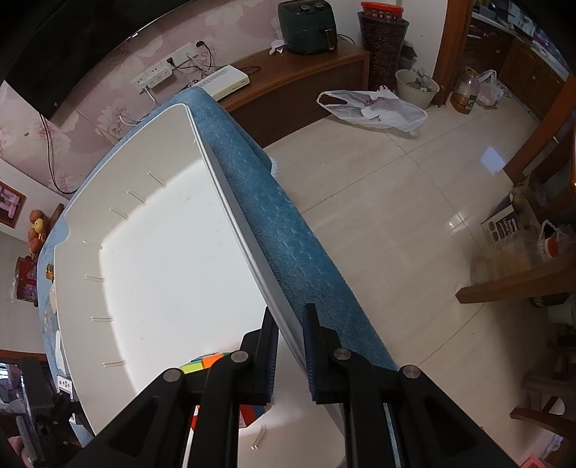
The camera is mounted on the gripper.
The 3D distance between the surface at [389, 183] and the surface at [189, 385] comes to 1030 mm.
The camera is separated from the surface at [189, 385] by 62 mm.
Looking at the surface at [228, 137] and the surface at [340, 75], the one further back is the surface at [340, 75].
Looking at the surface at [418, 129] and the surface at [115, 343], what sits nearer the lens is the surface at [115, 343].
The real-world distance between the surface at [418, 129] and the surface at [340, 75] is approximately 521 mm.
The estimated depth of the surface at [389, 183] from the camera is 922 mm.
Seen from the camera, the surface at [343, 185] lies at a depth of 956 mm.
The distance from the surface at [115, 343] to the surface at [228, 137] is 302 mm.
